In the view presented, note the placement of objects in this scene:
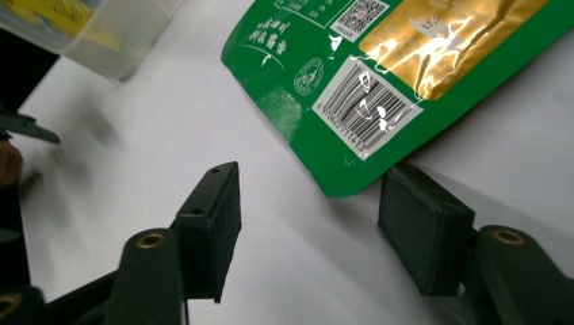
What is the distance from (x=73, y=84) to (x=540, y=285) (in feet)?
1.47

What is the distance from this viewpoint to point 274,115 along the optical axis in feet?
0.49

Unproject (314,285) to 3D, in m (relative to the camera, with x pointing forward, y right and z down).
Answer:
(0.113, 0.011, 0.047)

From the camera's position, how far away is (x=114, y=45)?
0.25 metres

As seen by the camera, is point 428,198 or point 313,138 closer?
point 428,198

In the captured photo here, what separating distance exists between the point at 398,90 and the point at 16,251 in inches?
13.37

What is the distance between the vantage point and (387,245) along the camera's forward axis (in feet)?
0.34

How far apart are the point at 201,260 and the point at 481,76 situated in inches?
4.22

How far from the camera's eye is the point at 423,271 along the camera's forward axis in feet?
0.23

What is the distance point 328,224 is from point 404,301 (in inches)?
1.50

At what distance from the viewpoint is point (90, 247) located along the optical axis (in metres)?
0.20

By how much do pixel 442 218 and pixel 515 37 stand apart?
0.261 ft

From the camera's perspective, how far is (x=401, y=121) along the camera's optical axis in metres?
0.11

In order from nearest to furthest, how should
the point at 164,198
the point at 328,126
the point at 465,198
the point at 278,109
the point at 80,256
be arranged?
the point at 465,198 < the point at 328,126 < the point at 278,109 < the point at 164,198 < the point at 80,256

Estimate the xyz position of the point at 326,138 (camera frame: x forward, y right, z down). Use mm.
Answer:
(126, 17, -10)

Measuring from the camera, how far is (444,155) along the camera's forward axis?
0.11 meters

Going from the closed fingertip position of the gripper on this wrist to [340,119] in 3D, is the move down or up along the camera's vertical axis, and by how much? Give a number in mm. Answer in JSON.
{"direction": "up", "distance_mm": 24}

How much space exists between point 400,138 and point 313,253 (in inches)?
2.20

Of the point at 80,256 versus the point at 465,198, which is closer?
the point at 465,198

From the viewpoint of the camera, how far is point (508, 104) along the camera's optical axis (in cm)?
10.2

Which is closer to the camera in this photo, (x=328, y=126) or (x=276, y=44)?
(x=328, y=126)

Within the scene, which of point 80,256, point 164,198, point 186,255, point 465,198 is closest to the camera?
point 186,255

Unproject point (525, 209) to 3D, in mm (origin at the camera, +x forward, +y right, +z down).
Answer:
(88, 73, 14)

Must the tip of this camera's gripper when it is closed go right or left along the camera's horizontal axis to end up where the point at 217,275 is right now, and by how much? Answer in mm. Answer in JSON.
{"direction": "left", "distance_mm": 26}

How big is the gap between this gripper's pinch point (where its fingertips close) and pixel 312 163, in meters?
0.02

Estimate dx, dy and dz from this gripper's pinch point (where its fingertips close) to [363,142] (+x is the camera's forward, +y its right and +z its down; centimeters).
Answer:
(0.2, 2.1, -1.4)

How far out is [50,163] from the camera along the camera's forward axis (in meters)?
0.30
